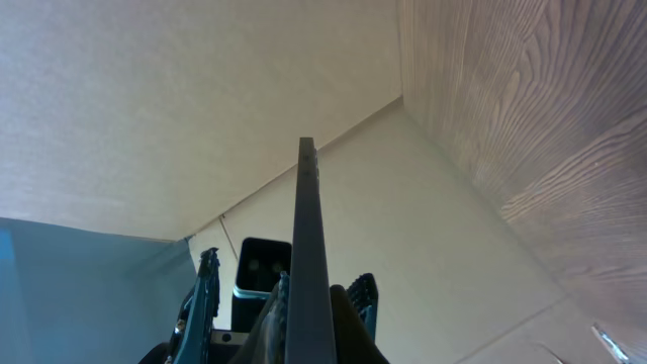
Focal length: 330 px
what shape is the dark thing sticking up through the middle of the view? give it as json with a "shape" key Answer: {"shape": "long narrow strip"}
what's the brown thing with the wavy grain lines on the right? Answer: a wood-grain surface
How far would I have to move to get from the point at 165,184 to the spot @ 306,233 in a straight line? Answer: My estimate is 64.8 centimeters.
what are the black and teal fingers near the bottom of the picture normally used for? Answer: gripping and holding things
